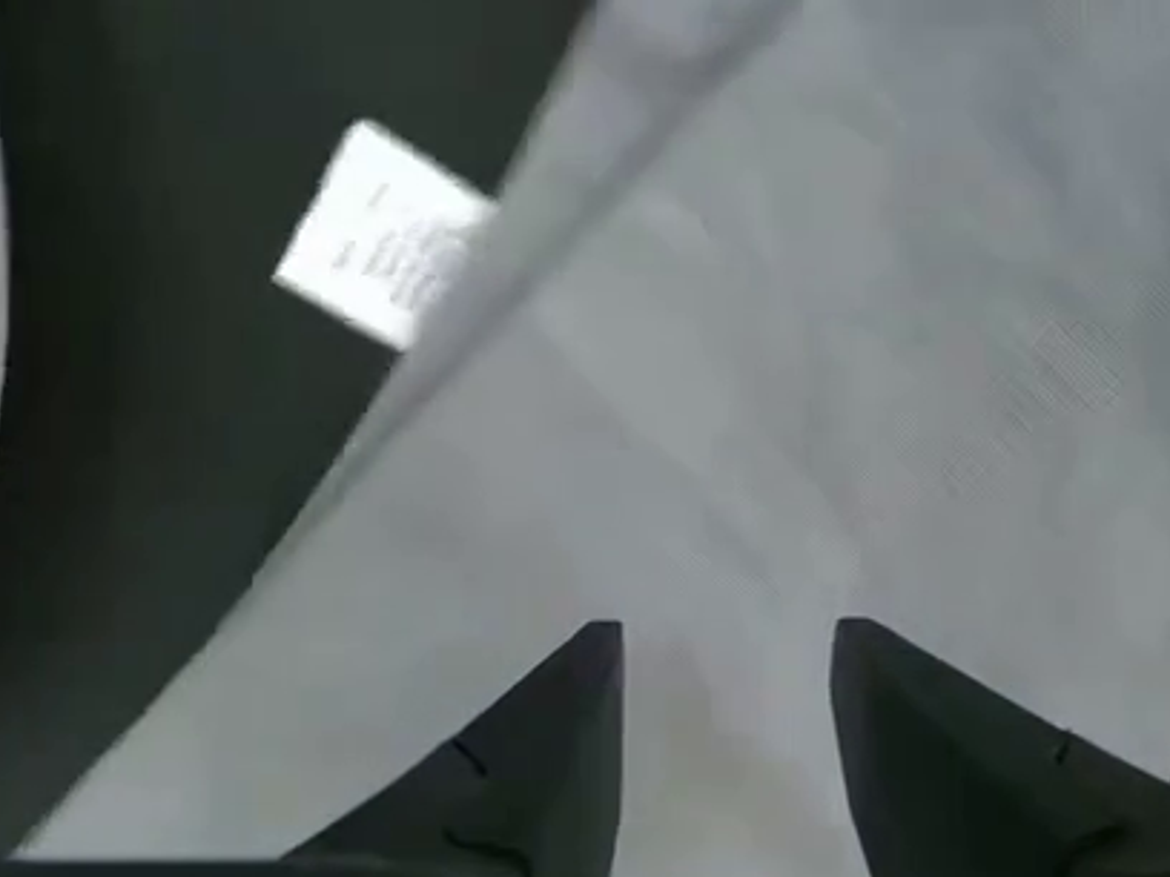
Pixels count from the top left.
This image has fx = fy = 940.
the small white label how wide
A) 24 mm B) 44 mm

A) 24 mm

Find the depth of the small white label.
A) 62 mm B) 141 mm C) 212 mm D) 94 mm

B) 141 mm

